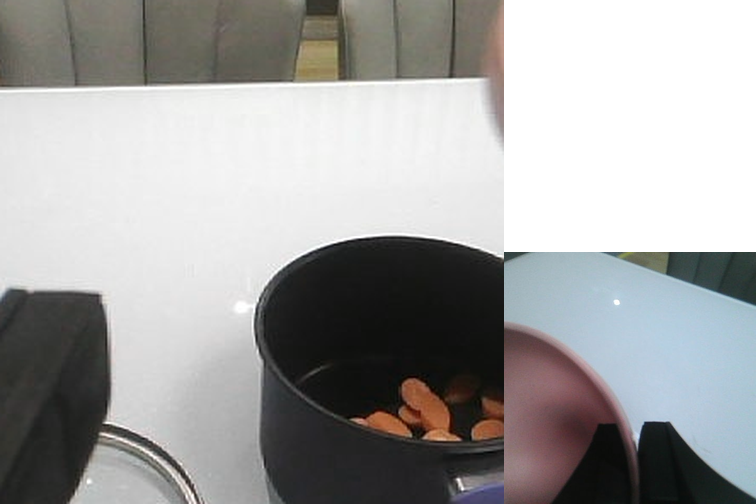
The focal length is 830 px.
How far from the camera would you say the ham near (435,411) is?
48 cm
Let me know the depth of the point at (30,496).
9 cm
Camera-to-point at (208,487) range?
46 cm
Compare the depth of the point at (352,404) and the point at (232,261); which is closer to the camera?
the point at (352,404)
